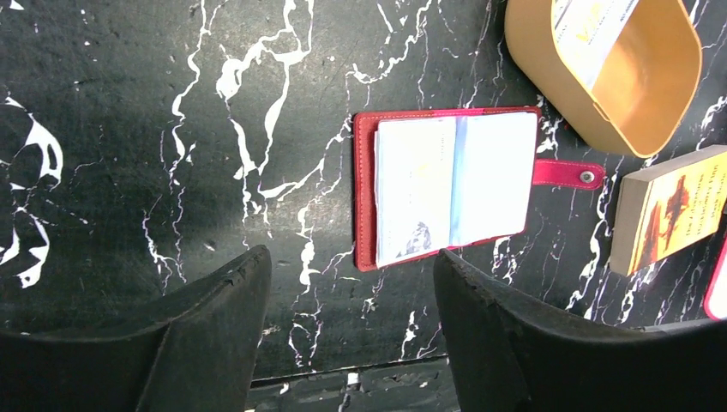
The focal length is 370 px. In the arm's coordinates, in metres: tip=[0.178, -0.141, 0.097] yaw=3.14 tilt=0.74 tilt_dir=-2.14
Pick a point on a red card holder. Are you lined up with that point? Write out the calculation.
Red card holder: pixel (554, 172)
Where the gripper would land if lowered vertically: (290, 205)
Offset right in the image ≈ 0.219 m
Offset up in the image ≈ 0.006 m
Image right, in the arm's axes = (cos(yaw), sin(yaw)) = (cos(3.14), sin(3.14)) = (-1.000, 0.002)
Image up, in the arm's axes = (-sin(yaw), cos(yaw)) = (-0.002, -1.000)
Move = offset right × image right + offset up × image up = 0.219 × (-1.000, 0.002) + 0.006 × (-0.002, -1.000) = (-0.219, -0.006) m
Goal = tip + move = (0.178, -0.141) + (-0.219, -0.006) = (-0.041, -0.147) m
Distance to move = √((-0.219)² + (-0.006)²) = 0.219 m
Lined up (within 0.02 m)? 0.219 ≥ 0.02, so no
